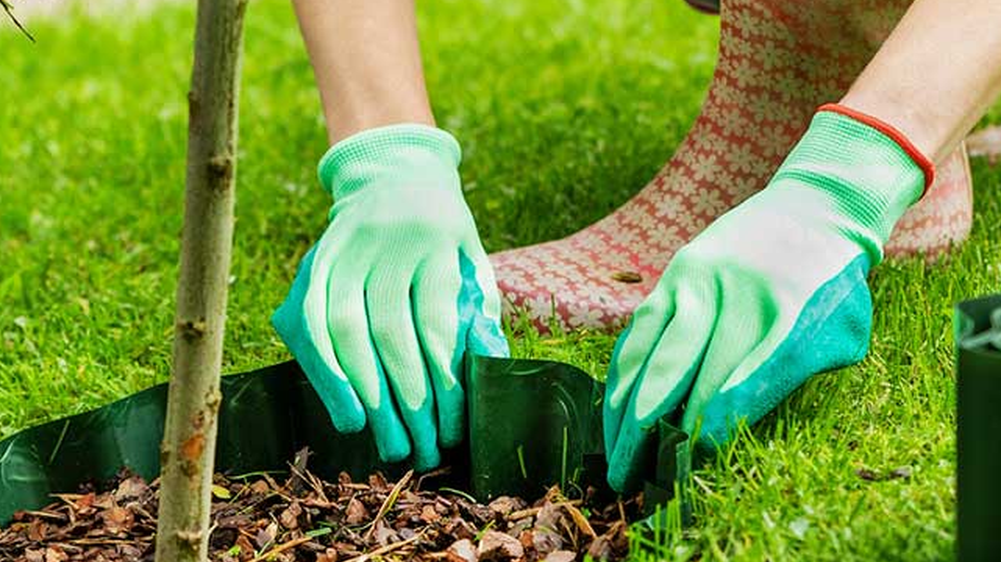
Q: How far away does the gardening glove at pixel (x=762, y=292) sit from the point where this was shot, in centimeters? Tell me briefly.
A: The camera sees the gardening glove at pixel (x=762, y=292) at a depth of 144.4 cm.
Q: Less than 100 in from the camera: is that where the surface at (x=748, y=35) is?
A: Yes
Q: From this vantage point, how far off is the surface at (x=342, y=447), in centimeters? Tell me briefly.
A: In this image, the depth of the surface at (x=342, y=447) is roughly 151.1 cm.
